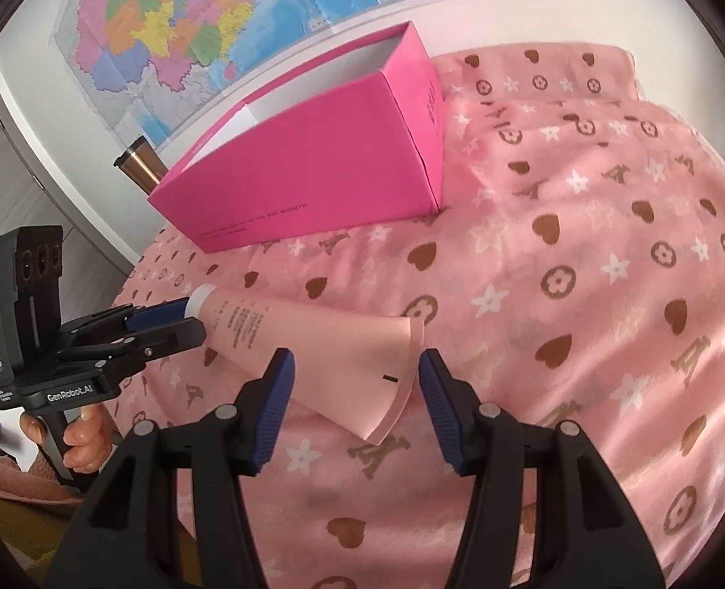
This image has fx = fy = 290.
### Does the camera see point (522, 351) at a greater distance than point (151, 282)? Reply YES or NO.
NO

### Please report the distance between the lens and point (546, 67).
210 mm

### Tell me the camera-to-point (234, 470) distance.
58 mm

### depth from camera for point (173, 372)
213 mm

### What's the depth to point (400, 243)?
184 mm

